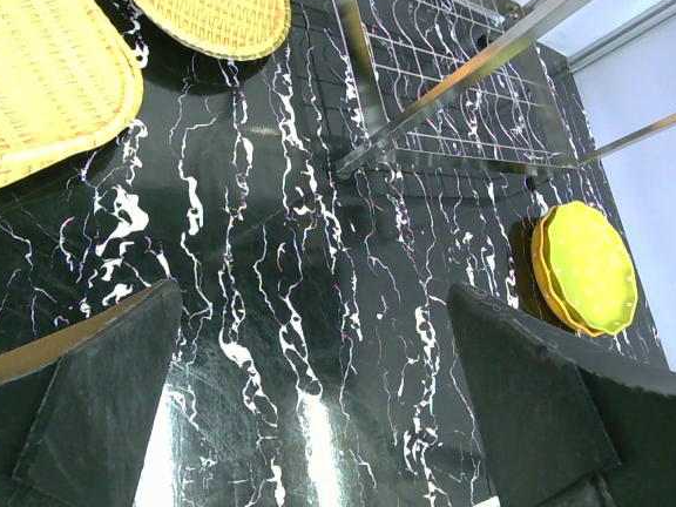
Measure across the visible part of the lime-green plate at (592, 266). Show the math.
Physical size ≈ 19.5 cm
Edge pixels: (562, 205), (619, 331)
Size in pixels = √((619 - 562)² + (331 - 205)²) = 138 px
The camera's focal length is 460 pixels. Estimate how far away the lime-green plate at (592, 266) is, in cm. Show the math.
Depth = focal length · physical size / size in pixels = 460 · 19.5 / 138 = 65.0 cm
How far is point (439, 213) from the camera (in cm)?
56.7
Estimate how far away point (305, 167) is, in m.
0.47
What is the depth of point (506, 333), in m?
0.10
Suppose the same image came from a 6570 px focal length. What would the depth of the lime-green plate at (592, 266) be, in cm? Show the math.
Depth = focal length · physical size / size in pixels = 6570 · 19.5 / 138 = 928.4 cm
